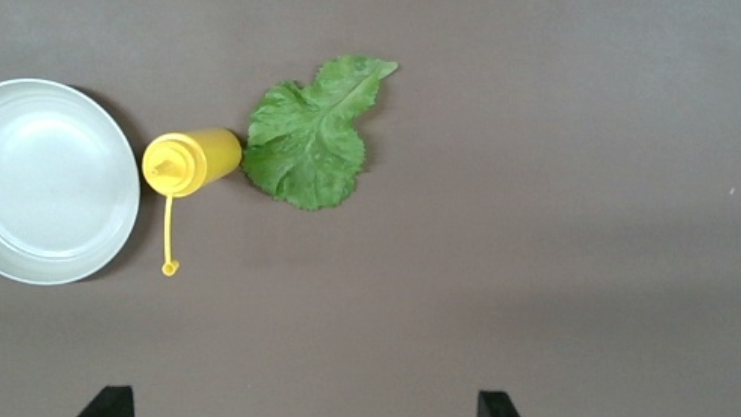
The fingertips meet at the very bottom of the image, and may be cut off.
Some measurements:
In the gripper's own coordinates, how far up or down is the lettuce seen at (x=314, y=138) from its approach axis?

up by 64 millimetres

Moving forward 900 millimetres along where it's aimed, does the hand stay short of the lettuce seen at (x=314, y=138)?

no

